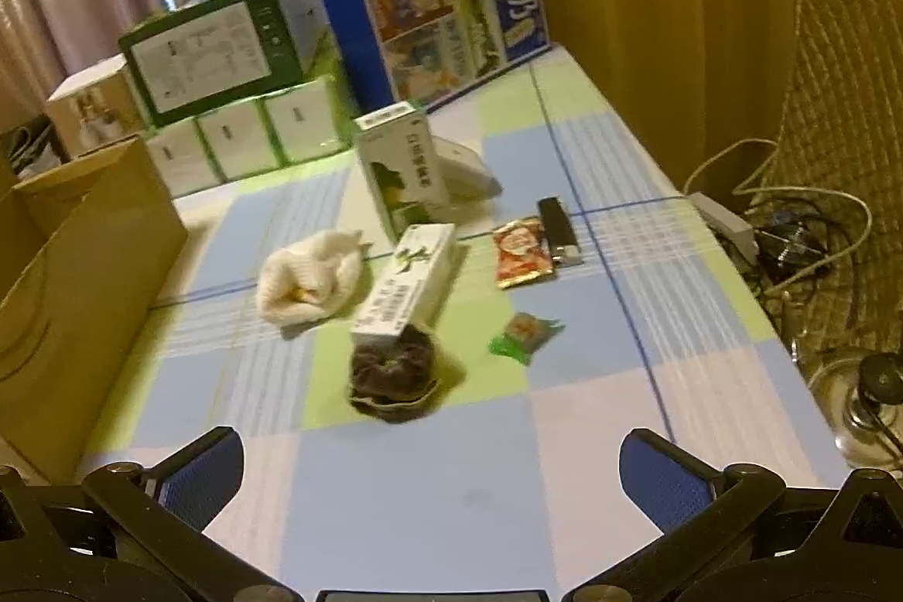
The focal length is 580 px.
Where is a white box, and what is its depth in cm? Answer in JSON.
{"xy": [405, 294], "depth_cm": 41.0}
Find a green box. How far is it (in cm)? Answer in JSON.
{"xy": [246, 35], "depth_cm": 57.1}
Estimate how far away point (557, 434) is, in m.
0.32
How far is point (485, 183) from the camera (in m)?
0.51
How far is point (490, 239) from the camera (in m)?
0.48
